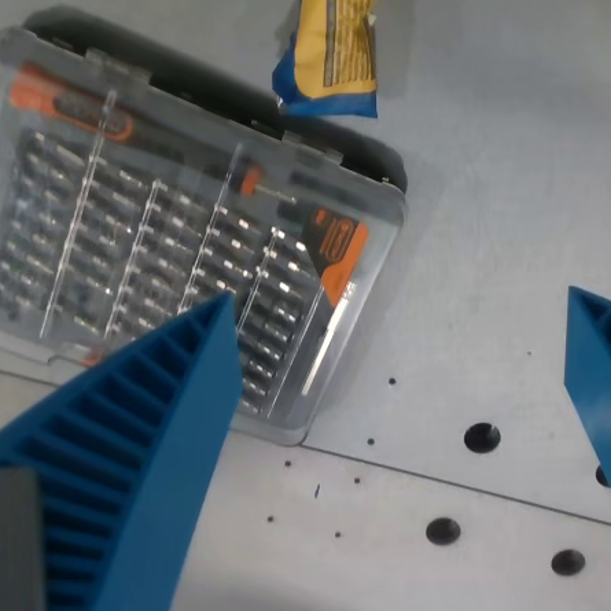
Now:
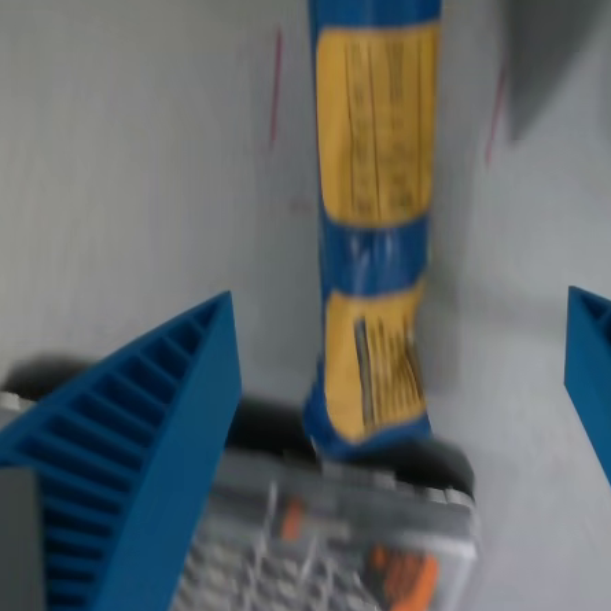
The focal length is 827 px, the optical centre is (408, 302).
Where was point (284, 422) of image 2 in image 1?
[255, 103]
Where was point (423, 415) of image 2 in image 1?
[373, 94]
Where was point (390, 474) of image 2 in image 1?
[338, 158]
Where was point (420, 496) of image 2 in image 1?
[361, 176]
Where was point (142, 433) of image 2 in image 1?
on the gripper
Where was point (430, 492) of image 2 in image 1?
[369, 178]
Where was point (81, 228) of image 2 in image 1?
out of view
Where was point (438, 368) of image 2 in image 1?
[390, 73]
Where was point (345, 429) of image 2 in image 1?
[307, 87]
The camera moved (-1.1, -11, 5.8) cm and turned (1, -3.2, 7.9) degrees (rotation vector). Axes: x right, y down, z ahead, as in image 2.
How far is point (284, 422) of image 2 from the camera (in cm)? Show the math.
Match in image 1: (255, 103)
Lens distortion: small
Corrected for the turn = (255, 103) rotated by (-1, 3.2, -7.9) degrees = (278, 139)
Disparity in y = 139 - 422 = -283 px
Pixels from centre = 139 - 302 = -163 px
Depth = (focal length * move down - pixels from centre * move ahead) / disparity = (827 * (-11) - (-163) * 5.8) / (-283) = (-9097 - (-945.4)) / (-283) = -8151.6 / (-283) = 28.8 cm
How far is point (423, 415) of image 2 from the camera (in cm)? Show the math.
Match in image 1: (373, 94)
Lens distortion: small
Corrected for the turn = (373, 94) rotated by (-1, 3.2, -7.9) degrees = (392, 113)
Disparity in y = 113 - 415 = -302 px
Pixels from centre = 113 - 302 = -189 px
Depth = (focal length * move down - pixels from centre * move ahead) / disparity = (827 * (-11) - (-189) * 5.8) / (-302) = (-9097 - (-1096.2)) / (-302) = -8000.8 / (-302) = 26.5 cm
